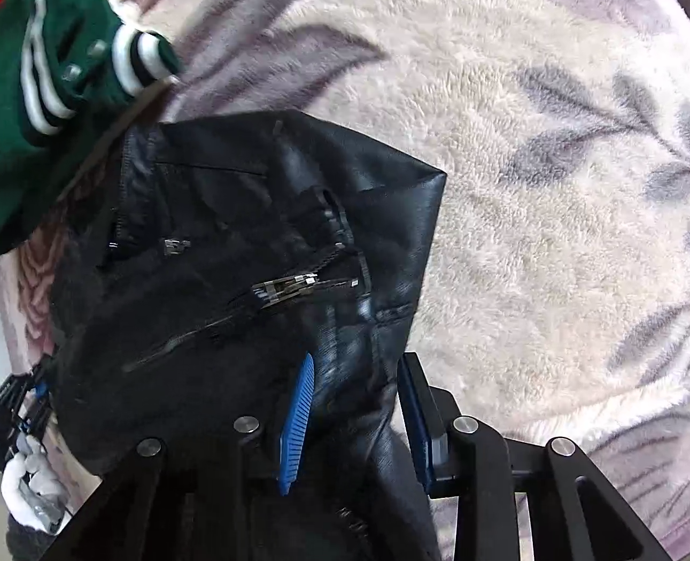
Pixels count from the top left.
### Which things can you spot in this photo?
I can see a black zippered garment, a green garment with white stripes, a leaf-patterned fleecy blanket, a black gripper with blue pads, and part of another mechanical device.

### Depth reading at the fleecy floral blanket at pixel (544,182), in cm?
16.0 cm

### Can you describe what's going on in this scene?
A robot gripper with two black fingers and blue pads is positioned over a black leather-look garment with zippers. The garment lies on a fleecy cream blanket with a greyish-purple leaf pattern. A green garment with white stripes is next to it, and part of another mechanical device shows at the left edge.

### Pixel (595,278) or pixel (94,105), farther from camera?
pixel (94,105)

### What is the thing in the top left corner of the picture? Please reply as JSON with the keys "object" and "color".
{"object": "garment with striped ribbed trim", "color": "green and white"}

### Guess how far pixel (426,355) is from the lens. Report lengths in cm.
19.2 cm

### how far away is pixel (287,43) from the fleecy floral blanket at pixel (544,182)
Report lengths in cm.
20.2 cm

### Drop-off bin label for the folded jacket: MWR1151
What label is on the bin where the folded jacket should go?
The folded jacket should go in the bin labelled MWR1151.

